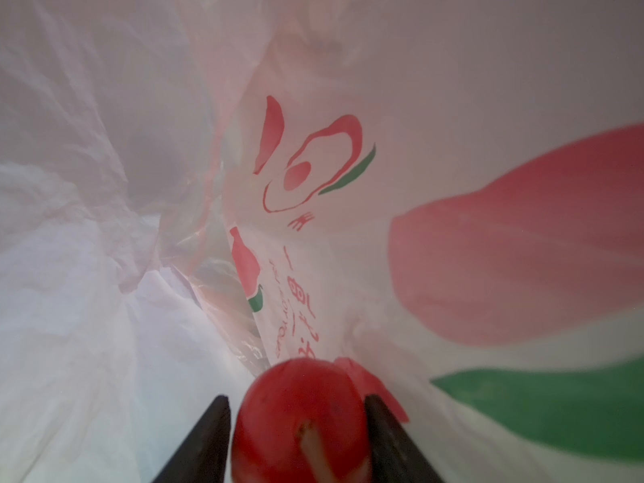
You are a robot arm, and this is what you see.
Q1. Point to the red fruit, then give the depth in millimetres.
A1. x=300, y=422, 75 mm

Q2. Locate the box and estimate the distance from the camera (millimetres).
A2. box not found

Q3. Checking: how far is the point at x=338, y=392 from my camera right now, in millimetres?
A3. ~84 mm

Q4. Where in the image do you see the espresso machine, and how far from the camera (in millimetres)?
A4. not in the image

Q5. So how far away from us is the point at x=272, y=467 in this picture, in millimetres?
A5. ~69 mm

